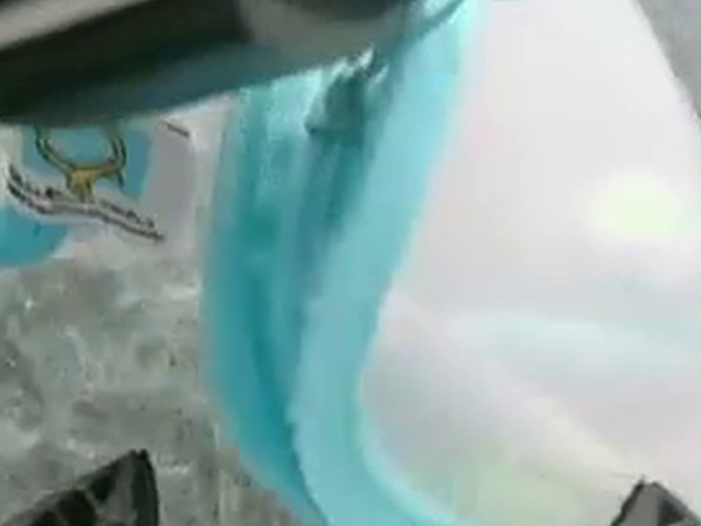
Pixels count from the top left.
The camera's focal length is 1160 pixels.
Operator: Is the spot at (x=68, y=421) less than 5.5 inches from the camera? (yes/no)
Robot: No
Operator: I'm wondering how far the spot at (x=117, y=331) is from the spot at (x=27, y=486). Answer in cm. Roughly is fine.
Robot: They're about 4 centimeters apart.
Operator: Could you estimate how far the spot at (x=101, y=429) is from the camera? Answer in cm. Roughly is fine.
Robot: Its depth is about 23 centimeters.
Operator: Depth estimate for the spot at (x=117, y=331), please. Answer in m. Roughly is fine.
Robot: Approximately 0.24 meters.
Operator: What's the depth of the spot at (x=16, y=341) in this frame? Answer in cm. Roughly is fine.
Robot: 23 centimeters from the camera.
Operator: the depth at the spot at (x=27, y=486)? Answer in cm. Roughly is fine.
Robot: Maybe 22 centimeters.
